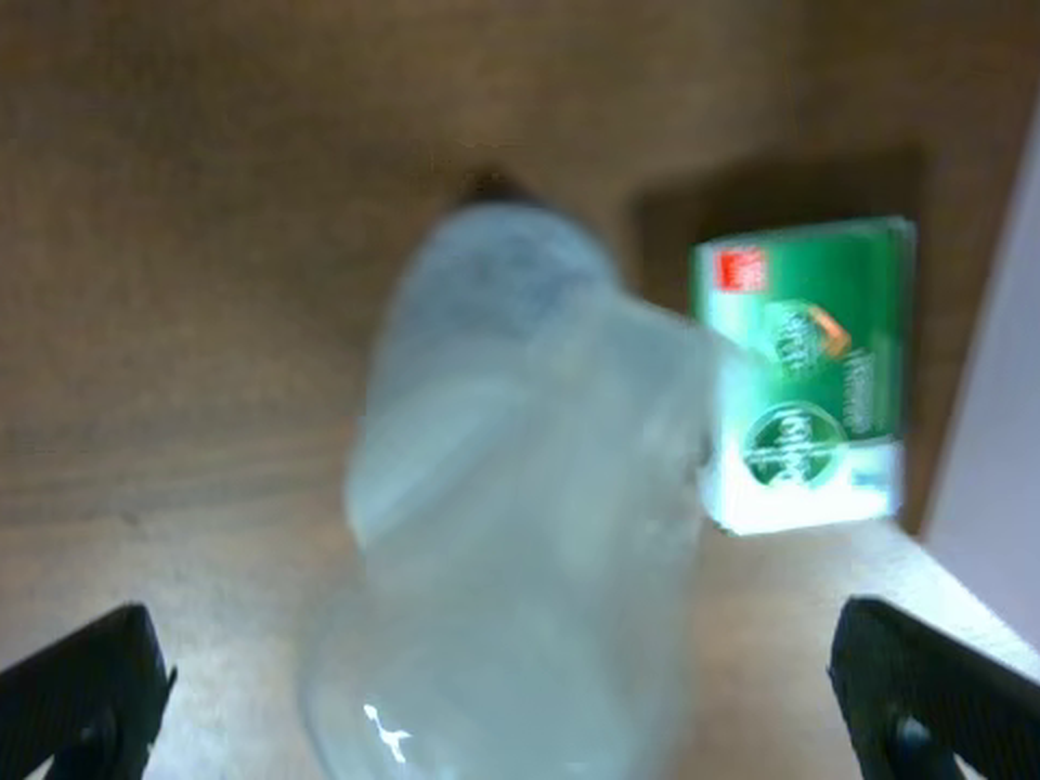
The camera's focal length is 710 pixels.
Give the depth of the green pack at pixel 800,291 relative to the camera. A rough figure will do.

Around 19 cm.

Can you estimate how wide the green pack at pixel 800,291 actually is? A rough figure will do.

Around 5 cm.

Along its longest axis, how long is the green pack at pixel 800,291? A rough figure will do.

Around 9 cm.

